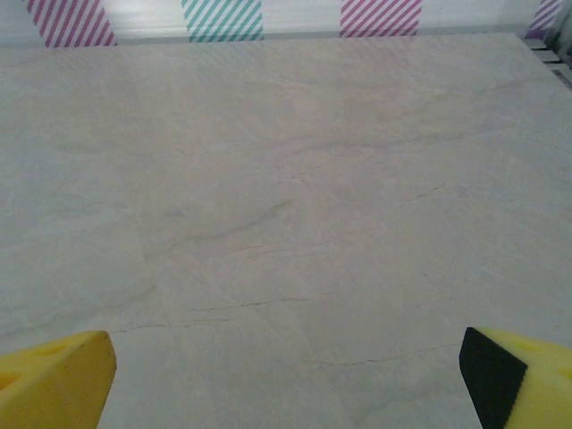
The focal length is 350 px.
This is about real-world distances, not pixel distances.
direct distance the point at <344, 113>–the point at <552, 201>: 6.2 inches
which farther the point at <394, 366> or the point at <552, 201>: the point at <552, 201>
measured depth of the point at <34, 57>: 15.1 inches
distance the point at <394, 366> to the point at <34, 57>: 18.2 inches
